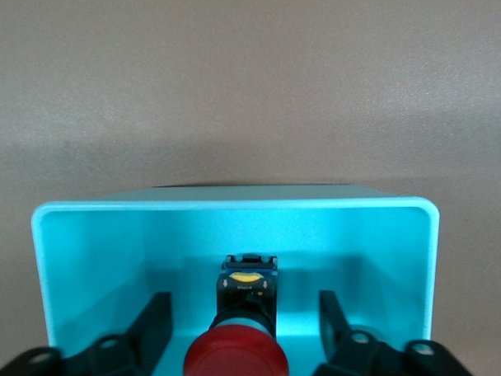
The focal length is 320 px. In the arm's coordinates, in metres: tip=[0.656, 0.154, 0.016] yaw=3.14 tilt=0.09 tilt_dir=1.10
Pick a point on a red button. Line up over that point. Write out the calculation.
Red button: pixel (235, 350)
Spot straight below the gripper: (250, 282)
Offset right in the picture: about 0.003 m
Offset up in the picture: about 0.017 m (measured in the arm's xy plane; from this camera angle, the point appears below the landing spot)
Picture right, in the arm's axes = (cos(yaw), sin(yaw)) = (cos(3.14), sin(3.14)) = (-1.000, 0.002)
Picture up, in the arm's axes = (-sin(yaw), cos(yaw)) = (-0.002, -1.000)
Move = offset right * picture right + offset up * picture up = 0.003 * (-1.000, 0.002) + 0.017 * (-0.002, -1.000) = (-0.003, -0.017) m
Target = tip + move = (0.656, 0.154) + (-0.003, -0.017) = (0.653, 0.137) m
Distance to move = sqrt((-0.003)^2 + (-0.017)^2) = 0.017 m
Already lined up (within 0.02 m)? 0.017 < 0.02, so yes
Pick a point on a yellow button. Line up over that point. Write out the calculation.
Yellow button: pixel (244, 278)
Spot straight below the gripper: (250, 282)
Offset right in the picture: about 0.001 m
Offset up in the picture: about 0.023 m
Picture right, in the arm's axes = (cos(yaw), sin(yaw)) = (cos(3.14), sin(3.14)) = (-1.000, 0.002)
Picture up, in the arm's axes = (-sin(yaw), cos(yaw)) = (-0.002, -1.000)
Move = offset right * picture right + offset up * picture up = 0.001 * (-1.000, 0.002) + 0.023 * (-0.002, -1.000) = (-0.001, -0.023) m
Target = tip + move = (0.656, 0.154) + (-0.001, -0.023) = (0.655, 0.131) m
Distance to move = sqrt((-0.001)^2 + (-0.023)^2) = 0.023 m
Already lined up (within 0.02 m)? 0.023 >= 0.02, so no
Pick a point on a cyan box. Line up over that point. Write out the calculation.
Cyan box: pixel (363, 243)
Spot straight below the gripper: (250, 282)
Offset right in the picture: about 0.065 m
Offset up in the picture: about 0.024 m
Picture right, in the arm's axes = (cos(yaw), sin(yaw)) = (cos(3.14), sin(3.14)) = (-1.000, 0.002)
Picture up, in the arm's axes = (-sin(yaw), cos(yaw)) = (-0.002, -1.000)
Move = offset right * picture right + offset up * picture up = 0.065 * (-1.000, 0.002) + 0.024 * (-0.002, -1.000) = (-0.065, -0.024) m
Target = tip + move = (0.656, 0.154) + (-0.065, -0.024) = (0.591, 0.130) m
Distance to move = sqrt((-0.065)^2 + (-0.024)^2) = 0.069 m
Already lined up (within 0.02 m)? 0.069 >= 0.02, so no
